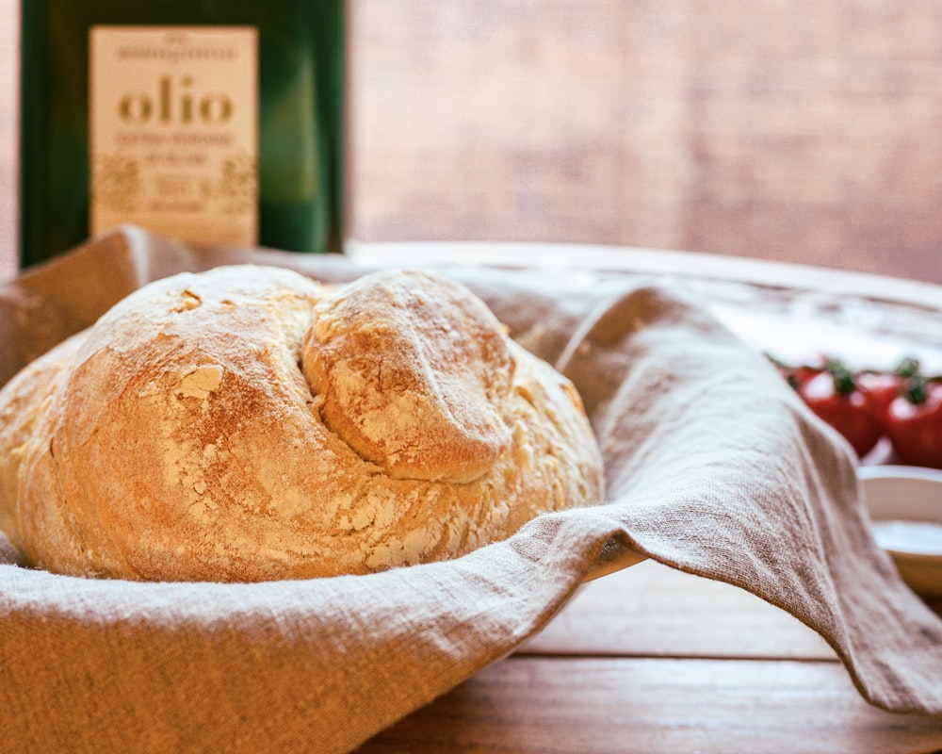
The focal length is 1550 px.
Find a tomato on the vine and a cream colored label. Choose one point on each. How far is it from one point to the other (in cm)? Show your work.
Tomato on the vine: pixel (844, 406), depth ~ 55.5 cm
Cream colored label: pixel (175, 131), depth ~ 52.8 cm
Offset across the image ~ 25.2 cm
Depth offset = 55.5 - 52.8 = 2.7 cm
Distance = sqrt(offset across the image**2 + depth offset**2) = sqrt(25.2**2 + 2.7**2) = 25.3 cm
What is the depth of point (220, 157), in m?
0.531
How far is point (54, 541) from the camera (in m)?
0.378
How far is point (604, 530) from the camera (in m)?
0.348
